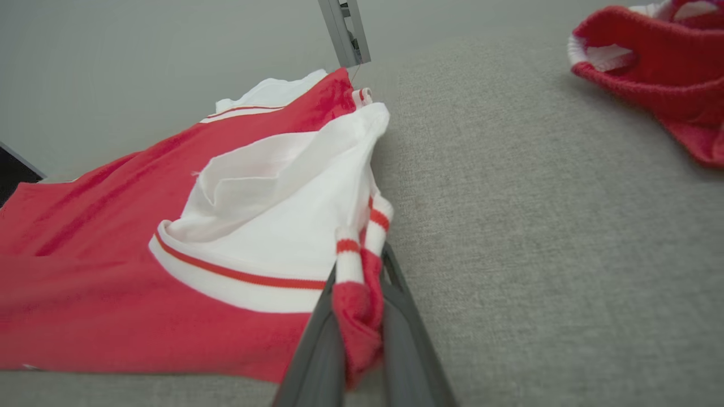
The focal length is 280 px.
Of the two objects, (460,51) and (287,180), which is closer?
(287,180)

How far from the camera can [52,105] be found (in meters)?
0.633

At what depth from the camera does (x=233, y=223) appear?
15.1 centimetres

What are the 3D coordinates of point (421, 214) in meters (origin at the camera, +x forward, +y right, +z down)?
(0.139, 0.029, -0.004)

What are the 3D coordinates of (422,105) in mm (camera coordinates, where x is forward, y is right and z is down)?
(203, 44, -85)

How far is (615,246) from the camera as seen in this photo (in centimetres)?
10.4

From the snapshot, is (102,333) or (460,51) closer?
(102,333)

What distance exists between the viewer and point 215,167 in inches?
6.67

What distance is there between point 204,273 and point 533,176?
0.167 meters

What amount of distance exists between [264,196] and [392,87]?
155 millimetres

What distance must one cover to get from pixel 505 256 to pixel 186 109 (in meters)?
0.771

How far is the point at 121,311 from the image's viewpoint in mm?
136

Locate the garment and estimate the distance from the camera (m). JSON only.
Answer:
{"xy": [112, 271], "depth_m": 0.154}

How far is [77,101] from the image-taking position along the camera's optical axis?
2.059 feet

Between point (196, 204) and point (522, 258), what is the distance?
0.169 meters

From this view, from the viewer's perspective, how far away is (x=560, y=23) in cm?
24.4

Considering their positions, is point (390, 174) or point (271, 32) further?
point (271, 32)

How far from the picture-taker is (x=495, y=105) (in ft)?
0.587
